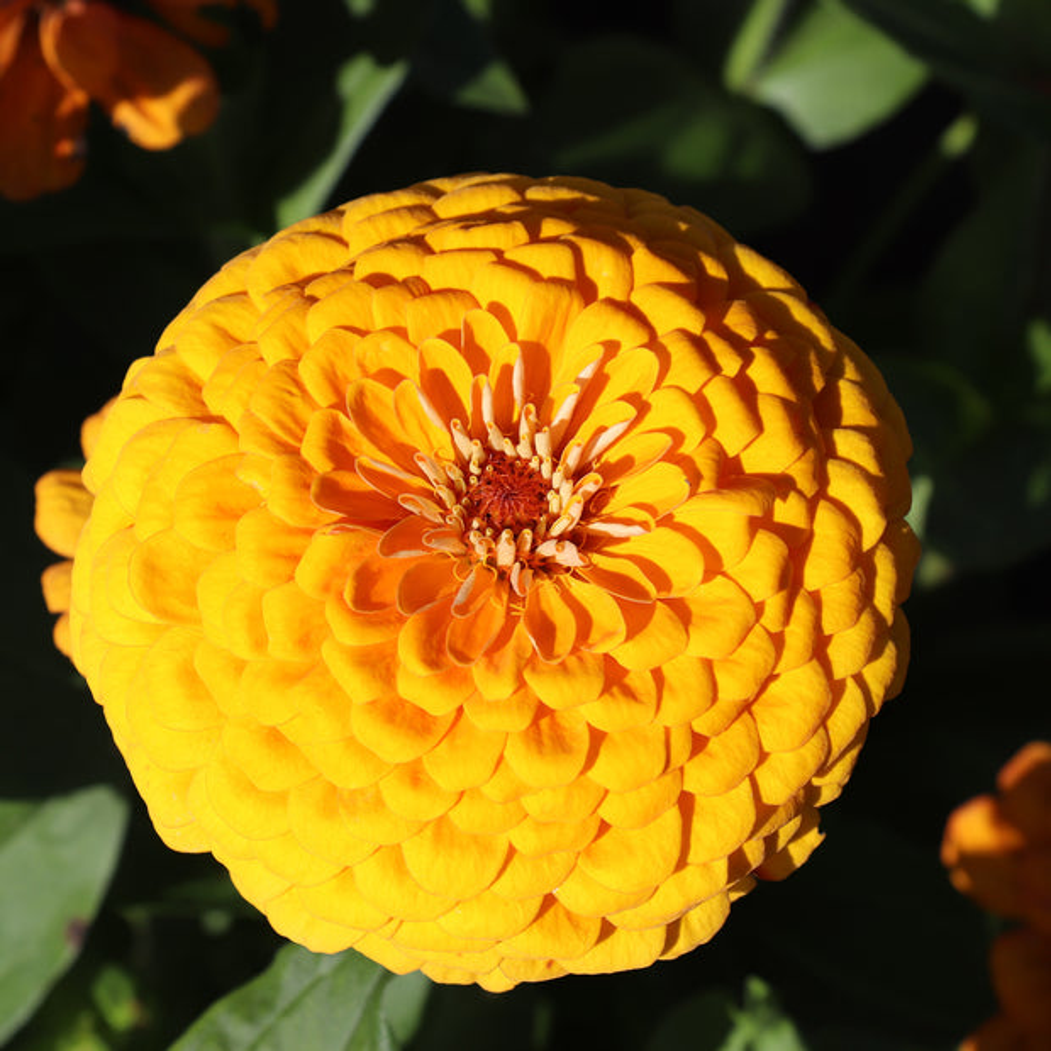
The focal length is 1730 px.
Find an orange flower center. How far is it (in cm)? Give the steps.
Pixel: (511, 500)
Opposite edges: (450, 429), (582, 565)
Span in pixels = sqrt((582 - 450)^2 + (565 - 429)^2) = 190 px
Real span: about 2.4 cm
Depth = focal length * real span / span in pixels = 1730 * 2.4 / 190 = 21.9 cm
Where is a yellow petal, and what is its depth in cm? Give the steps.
Pixel: (453, 860)
Opposite edges: (402, 853), (502, 867)
Span in pixels = sqrt((502 - 402)^2 + (867 - 853)^2) = 101 px
Real span: about 1.1 cm
Depth = focal length * real span / span in pixels = 1730 * 1.1 / 101 = 18.8 cm
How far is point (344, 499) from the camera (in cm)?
20.3
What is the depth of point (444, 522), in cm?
21.1
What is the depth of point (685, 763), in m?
0.20
